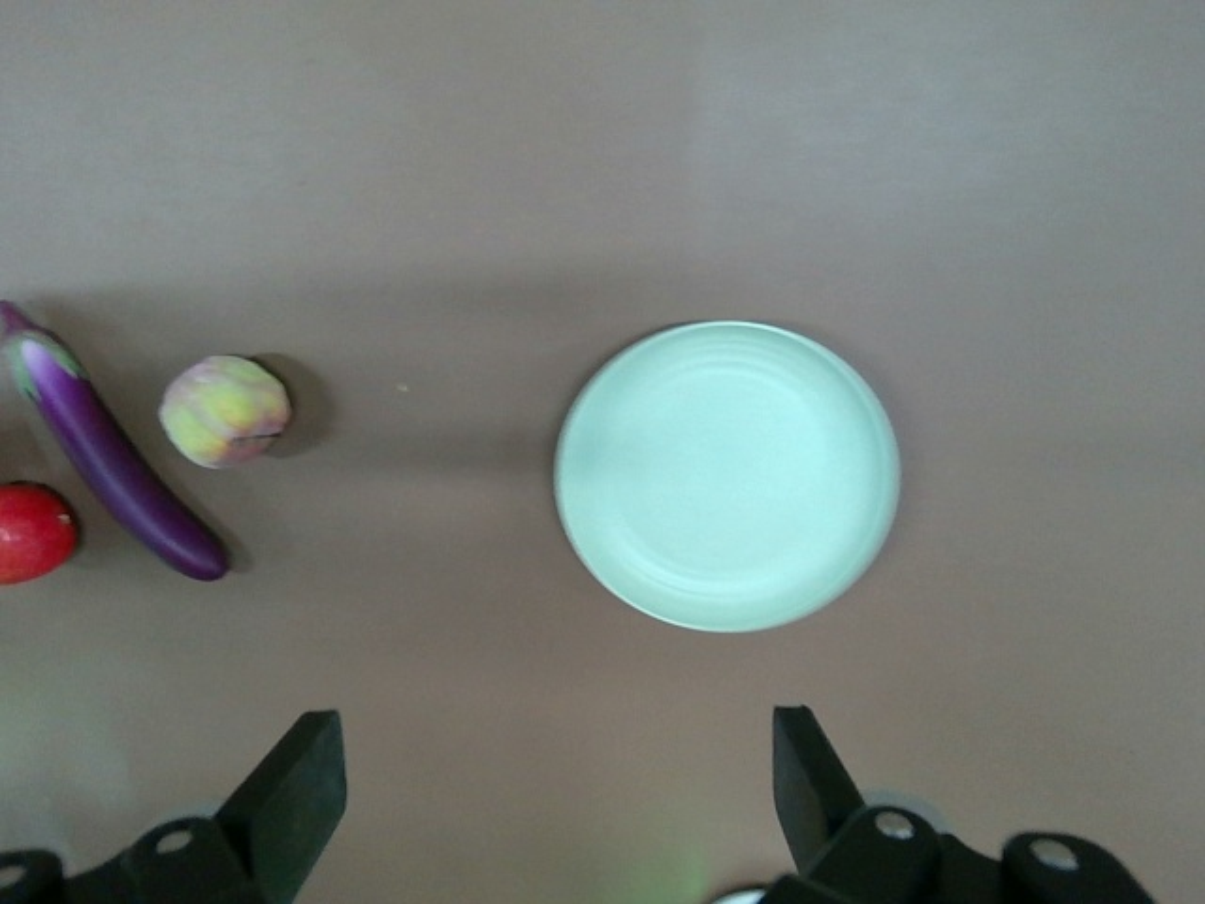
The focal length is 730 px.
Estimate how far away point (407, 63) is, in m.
0.453
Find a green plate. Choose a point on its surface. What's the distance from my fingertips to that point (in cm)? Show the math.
Where the fingertips would meet: pixel (559, 720), depth ≈ 16.4 cm
Green plate: pixel (725, 475), depth ≈ 51.1 cm
Ahead = object depth − fingertip depth = 51.1 − 16.4 = 34.7 cm
Right of the fingertips ≈ 9.4 cm
Down from the fingertips ≈ -4.5 cm
Distance = √(ahead² + right² + down²) = √(34.7² + 9.4² + (-4.5)²) = 36.2 cm
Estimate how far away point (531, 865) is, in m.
0.662
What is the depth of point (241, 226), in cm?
50.0
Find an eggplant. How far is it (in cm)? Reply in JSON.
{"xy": [48, 371], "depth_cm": 51.4}
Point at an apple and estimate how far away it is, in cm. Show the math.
Position in the image: (40, 535)
Edge pixels: (38, 484), (38, 575)
Span in pixels = 575 − 484 = 91 px
Physical span ≈ 7.0 cm
Distance = focal length × physical span / span in pixels = 730 × 7.0 / 91 = 56.2 cm
